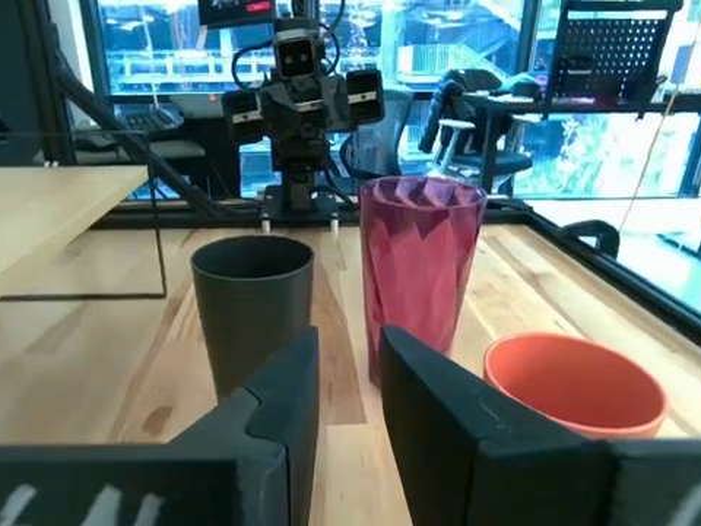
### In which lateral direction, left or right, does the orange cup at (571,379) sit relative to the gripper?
right

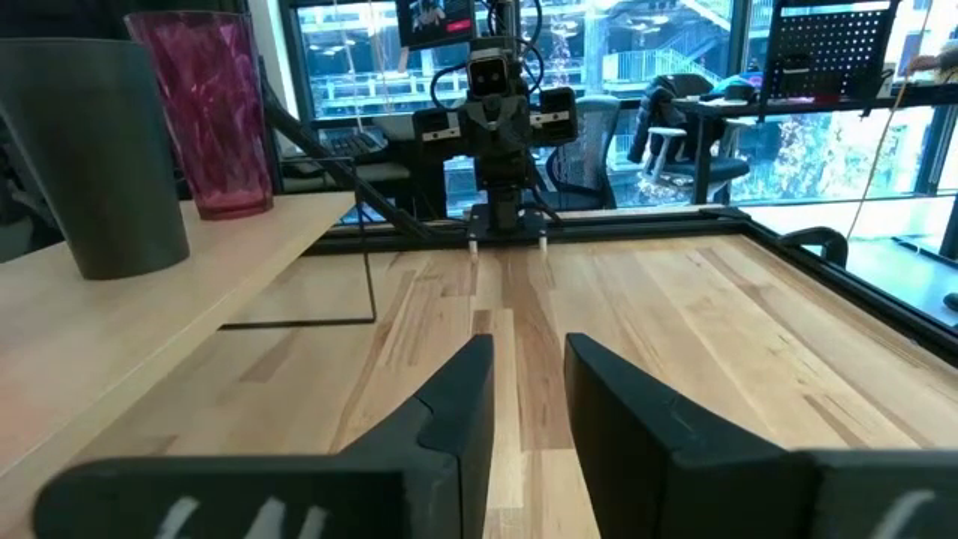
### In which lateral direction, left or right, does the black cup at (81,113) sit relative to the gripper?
left

